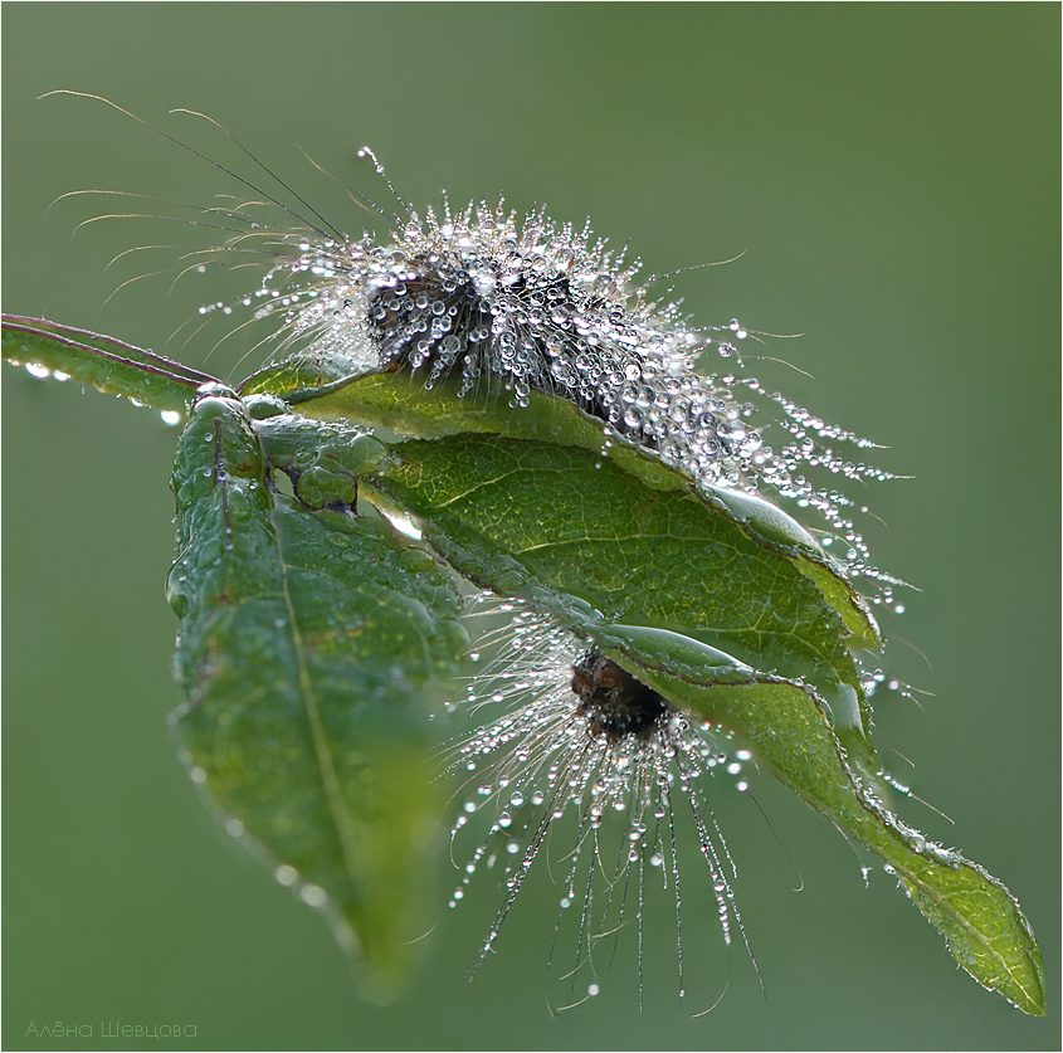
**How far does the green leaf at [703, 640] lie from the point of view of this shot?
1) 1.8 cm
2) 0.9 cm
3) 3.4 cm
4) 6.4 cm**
4

